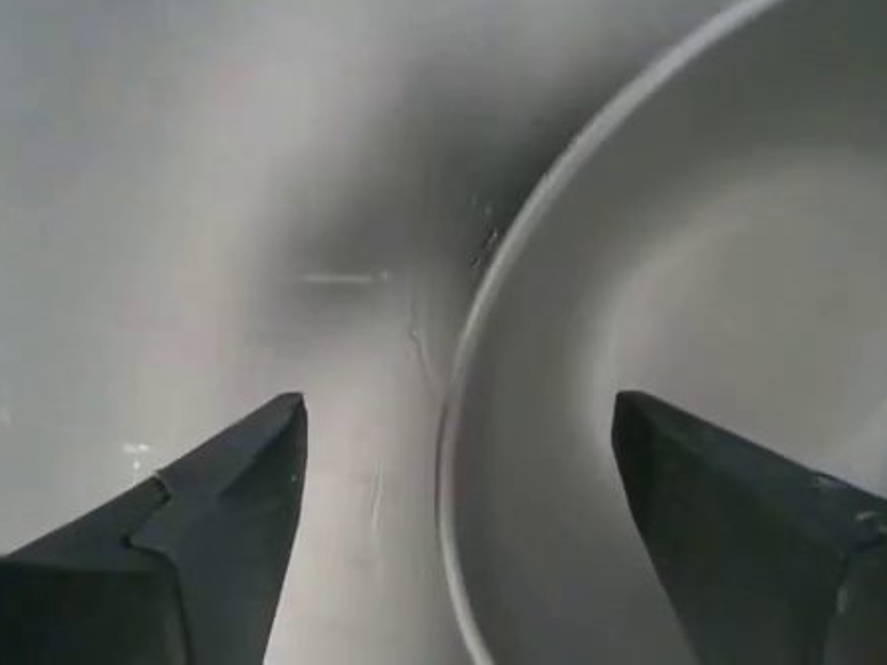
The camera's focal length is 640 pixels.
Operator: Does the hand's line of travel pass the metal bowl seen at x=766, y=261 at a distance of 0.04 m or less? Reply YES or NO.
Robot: NO
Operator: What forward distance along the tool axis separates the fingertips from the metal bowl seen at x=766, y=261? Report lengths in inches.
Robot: around 1.5 in
